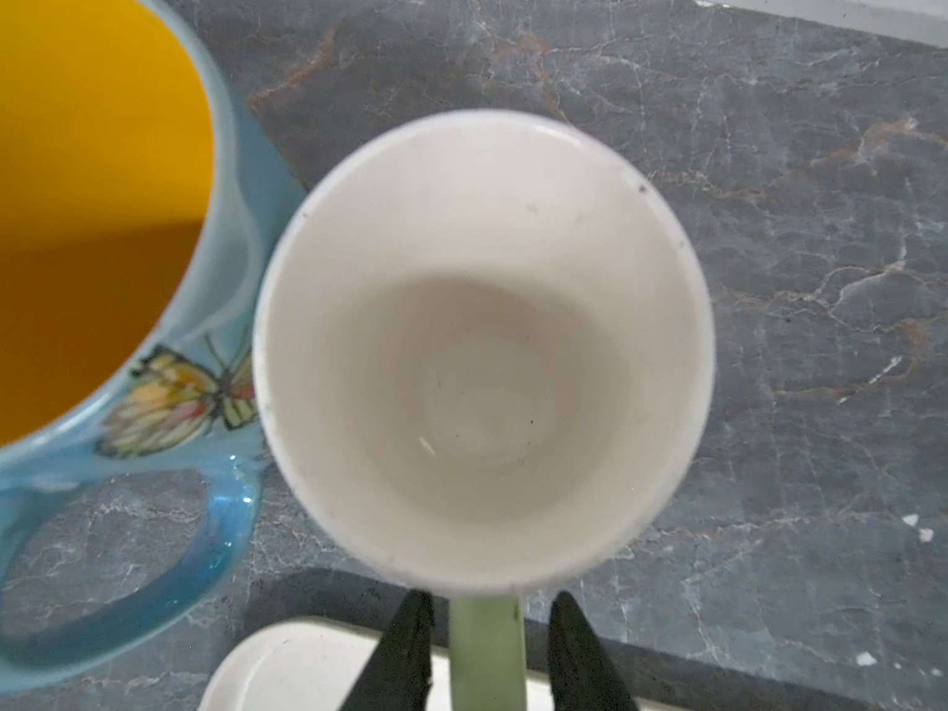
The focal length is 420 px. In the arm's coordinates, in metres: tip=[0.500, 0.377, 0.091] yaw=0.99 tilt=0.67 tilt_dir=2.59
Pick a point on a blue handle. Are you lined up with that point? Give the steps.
Blue handle: at (38, 656)
Going straight down, the gripper lands at: (484, 610)
Gap right in the image ≈ -0.090 m
Gap up in the image ≈ -0.004 m
Image right, in the arm's axes = (cos(yaw), sin(yaw)) = (cos(0.99), sin(0.99)) = (0.549, 0.836)
Image up, in the arm's axes = (-sin(yaw), cos(yaw)) = (-0.836, 0.549)
Move = gap right × image right + gap up × image up = -0.090 × (0.549, 0.836) + (-0.004) × (-0.836, 0.549) = (-0.046, -0.077) m
Target = tip + move = (0.500, 0.377) + (-0.046, -0.077) = (0.454, 0.300) m
Distance to move = √((-0.046)² + (-0.077)²) = 0.090 m
Lined up (within 0.02 m)? 0.090 ≥ 0.02, so no
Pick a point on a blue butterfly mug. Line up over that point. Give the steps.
Blue butterfly mug: at (170, 414)
Going straight down, the gripper lands at: (484, 610)
Gap right in the image ≈ -0.055 m
Gap up in the image ≈ 0.040 m
Image right, in the arm's axes = (cos(yaw), sin(yaw)) = (cos(0.99), sin(0.99)) = (0.549, 0.836)
Image up, in the arm's axes = (-sin(yaw), cos(yaw)) = (-0.836, 0.549)
Move = gap right × image right + gap up × image up = -0.055 × (0.549, 0.836) + 0.040 × (-0.836, 0.549) = (-0.064, -0.024) m
Target = tip + move = (0.500, 0.377) + (-0.064, -0.024) = (0.436, 0.353) m
Distance to move = √((-0.064)² + (-0.024)²) = 0.068 m
Lined up before the move (within 0.02 m)? 0.068 ≥ 0.02, so no
